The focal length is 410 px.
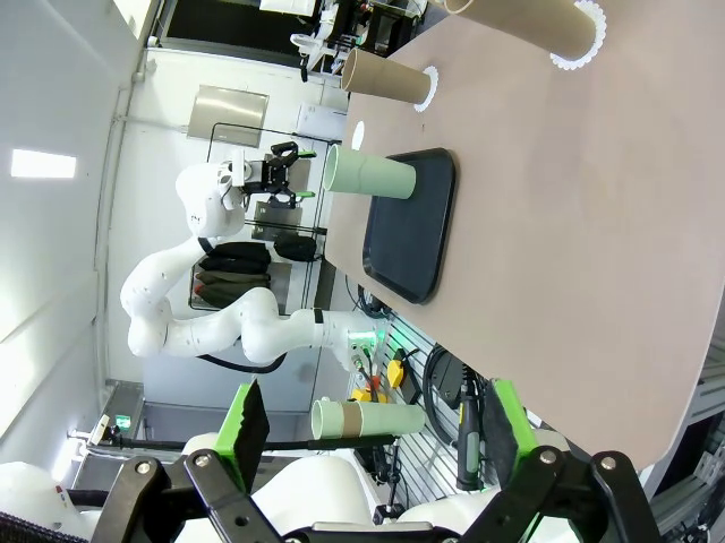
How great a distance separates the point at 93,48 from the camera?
2.694 metres

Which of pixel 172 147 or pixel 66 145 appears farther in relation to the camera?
pixel 172 147

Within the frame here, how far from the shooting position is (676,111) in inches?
10.08

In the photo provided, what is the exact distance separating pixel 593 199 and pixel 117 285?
495.8 centimetres

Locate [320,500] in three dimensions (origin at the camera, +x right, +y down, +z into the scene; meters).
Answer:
(-0.049, 0.247, 0.412)

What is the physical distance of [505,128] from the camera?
19.55 inches

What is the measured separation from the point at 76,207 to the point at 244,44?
8.781 ft

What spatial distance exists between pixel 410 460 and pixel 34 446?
3.186 m

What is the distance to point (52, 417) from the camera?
2697 millimetres

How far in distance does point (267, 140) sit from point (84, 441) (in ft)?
12.294

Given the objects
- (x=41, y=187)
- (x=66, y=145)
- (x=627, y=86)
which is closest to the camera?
(x=627, y=86)

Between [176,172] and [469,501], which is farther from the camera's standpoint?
[176,172]

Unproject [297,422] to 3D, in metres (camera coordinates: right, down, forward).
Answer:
(-0.816, 1.734, 4.776)

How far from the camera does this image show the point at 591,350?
34.6 cm

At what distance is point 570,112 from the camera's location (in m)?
0.385

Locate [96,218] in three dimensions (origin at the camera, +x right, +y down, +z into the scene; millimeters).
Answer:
(-2902, -689, 3730)

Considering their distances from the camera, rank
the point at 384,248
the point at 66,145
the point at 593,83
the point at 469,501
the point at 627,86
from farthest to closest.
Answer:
the point at 66,145 → the point at 384,248 → the point at 469,501 → the point at 593,83 → the point at 627,86

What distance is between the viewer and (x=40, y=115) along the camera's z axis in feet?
7.138

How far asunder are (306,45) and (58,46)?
208.6cm

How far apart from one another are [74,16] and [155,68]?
1697 mm

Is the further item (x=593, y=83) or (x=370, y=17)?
(x=370, y=17)

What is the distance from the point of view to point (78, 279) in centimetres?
337.8

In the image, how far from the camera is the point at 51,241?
273.2 centimetres
